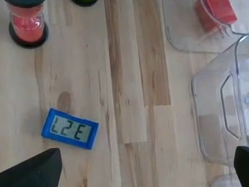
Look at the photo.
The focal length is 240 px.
object length the small blue clock at pixel [69, 130] - 2.5 in
the small blue clock at pixel [69, 130] est. width - 1.3 in
the small blue clock at pixel [69, 130] camera range - 11.5 in
straight-line distance the small blue clock at pixel [69, 130] to the red block at pixel [215, 6] - 11.5 in
